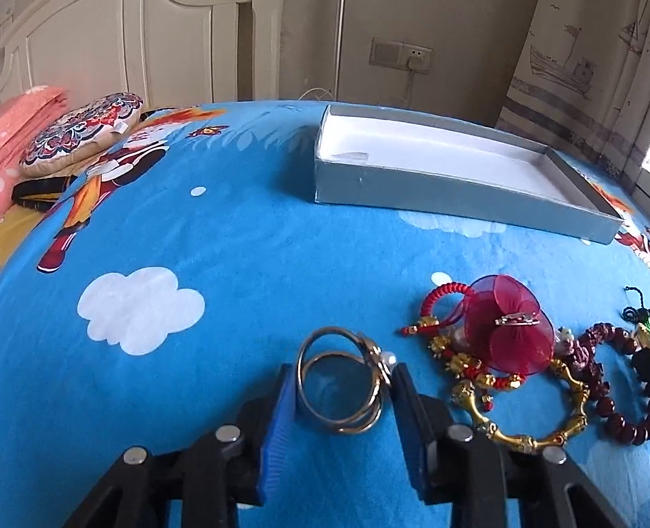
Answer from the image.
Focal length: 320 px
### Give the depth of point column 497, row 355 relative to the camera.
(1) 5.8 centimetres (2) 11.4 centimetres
2

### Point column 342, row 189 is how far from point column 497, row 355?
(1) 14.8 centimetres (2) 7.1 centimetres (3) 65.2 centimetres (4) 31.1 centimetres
1

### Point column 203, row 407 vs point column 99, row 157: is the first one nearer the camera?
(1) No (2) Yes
2

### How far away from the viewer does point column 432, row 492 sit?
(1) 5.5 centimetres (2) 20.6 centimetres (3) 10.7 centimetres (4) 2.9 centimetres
1

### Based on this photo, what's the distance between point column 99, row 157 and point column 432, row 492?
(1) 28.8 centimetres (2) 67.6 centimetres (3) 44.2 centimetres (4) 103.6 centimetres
3

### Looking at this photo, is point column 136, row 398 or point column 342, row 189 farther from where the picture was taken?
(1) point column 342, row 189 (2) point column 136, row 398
1

